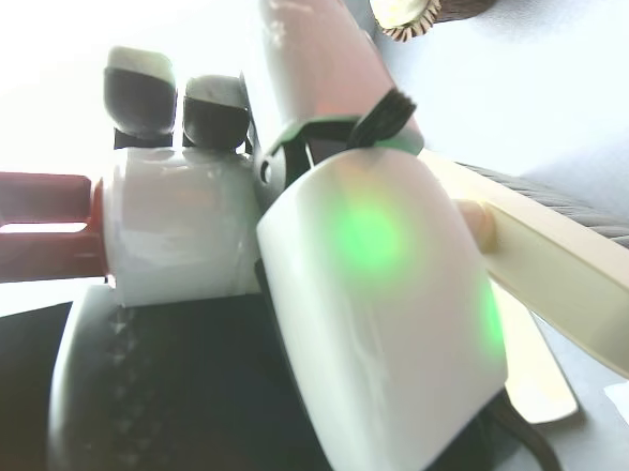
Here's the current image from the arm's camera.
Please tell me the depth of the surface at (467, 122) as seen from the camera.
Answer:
about 0.240 meters
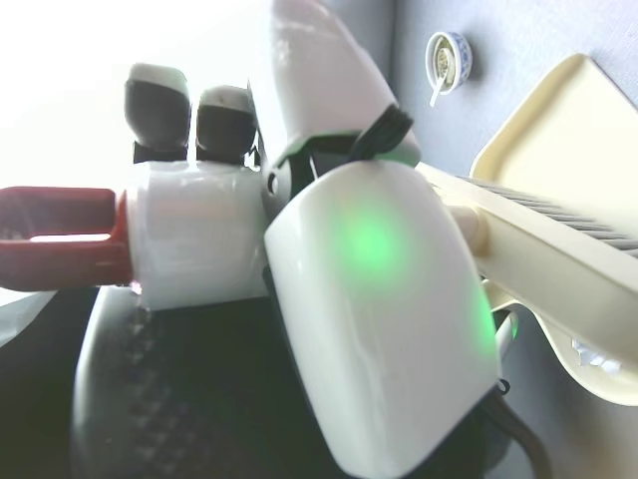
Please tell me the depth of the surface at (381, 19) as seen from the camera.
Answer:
about 0.283 meters
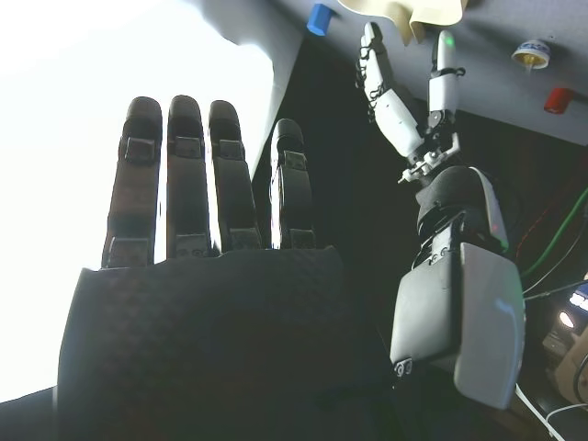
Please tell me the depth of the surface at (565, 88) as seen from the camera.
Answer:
about 0.437 meters
